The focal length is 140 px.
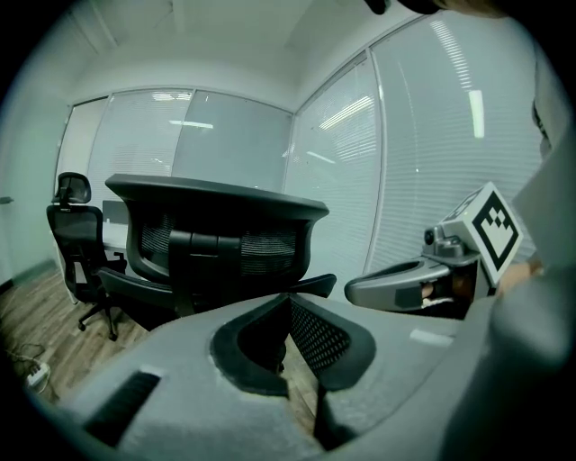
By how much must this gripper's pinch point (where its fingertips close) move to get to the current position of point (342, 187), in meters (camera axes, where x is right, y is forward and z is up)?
(0.339, 0.710, 0.319)

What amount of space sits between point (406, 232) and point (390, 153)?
39.5 cm

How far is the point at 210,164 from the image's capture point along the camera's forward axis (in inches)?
49.71

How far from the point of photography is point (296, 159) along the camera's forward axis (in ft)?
4.570

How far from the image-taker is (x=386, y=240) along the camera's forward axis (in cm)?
56.1

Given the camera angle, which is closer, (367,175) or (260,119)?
(367,175)

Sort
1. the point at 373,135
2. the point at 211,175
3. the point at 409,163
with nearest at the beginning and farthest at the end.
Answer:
the point at 409,163 < the point at 373,135 < the point at 211,175

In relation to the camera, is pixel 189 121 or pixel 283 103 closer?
pixel 189 121

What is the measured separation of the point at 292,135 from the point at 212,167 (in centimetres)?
103.4

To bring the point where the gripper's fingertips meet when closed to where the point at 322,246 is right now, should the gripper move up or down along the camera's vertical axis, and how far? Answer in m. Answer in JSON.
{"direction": "down", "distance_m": 0.073}

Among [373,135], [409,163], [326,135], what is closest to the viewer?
[409,163]

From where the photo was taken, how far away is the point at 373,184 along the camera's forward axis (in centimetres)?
62.4

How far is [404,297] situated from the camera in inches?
3.35

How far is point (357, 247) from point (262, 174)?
4.286ft

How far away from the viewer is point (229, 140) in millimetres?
1288

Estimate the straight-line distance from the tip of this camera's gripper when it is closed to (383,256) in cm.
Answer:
64.6

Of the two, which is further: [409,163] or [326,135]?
[326,135]

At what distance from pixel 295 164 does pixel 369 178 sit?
3.076 ft

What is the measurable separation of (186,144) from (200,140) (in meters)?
0.154

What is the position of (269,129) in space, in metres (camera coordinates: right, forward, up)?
(-0.232, 1.442, 1.228)

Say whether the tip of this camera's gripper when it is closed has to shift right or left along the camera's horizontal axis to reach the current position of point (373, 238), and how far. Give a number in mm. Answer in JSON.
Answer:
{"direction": "right", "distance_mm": 424}

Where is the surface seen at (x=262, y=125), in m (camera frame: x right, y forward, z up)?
(-0.315, 1.396, 1.252)

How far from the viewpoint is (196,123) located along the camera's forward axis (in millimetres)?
1095

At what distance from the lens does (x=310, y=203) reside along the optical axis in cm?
14.5

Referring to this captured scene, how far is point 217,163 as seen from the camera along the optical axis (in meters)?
1.291

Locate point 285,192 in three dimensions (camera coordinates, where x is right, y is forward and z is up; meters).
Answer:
(-0.032, 1.580, 0.438)

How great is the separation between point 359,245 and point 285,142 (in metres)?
1.529
